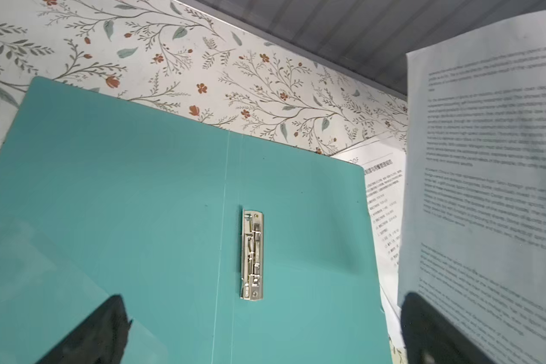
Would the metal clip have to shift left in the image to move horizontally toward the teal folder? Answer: yes
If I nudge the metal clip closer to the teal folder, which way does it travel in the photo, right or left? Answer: left
